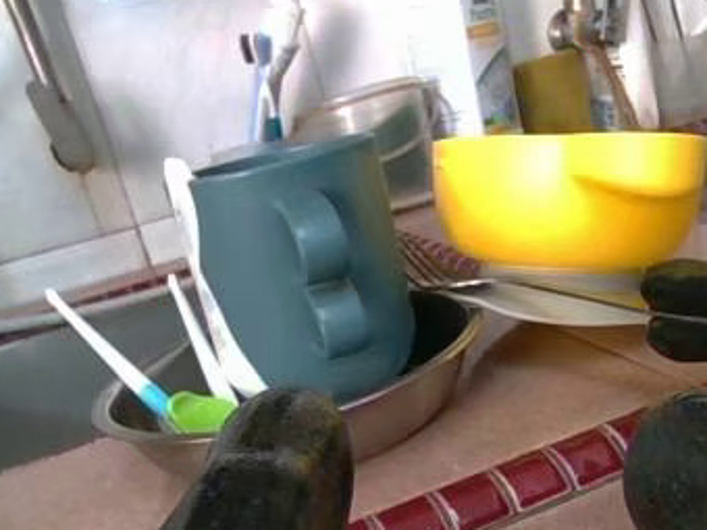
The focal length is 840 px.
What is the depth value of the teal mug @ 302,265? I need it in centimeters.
25.9 cm.

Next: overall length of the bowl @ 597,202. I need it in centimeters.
9.9 cm.

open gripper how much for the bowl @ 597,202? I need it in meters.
0.046 m.

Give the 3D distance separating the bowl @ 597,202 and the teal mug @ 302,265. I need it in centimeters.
10.0 cm.

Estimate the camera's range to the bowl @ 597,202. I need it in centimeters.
28.0 cm.

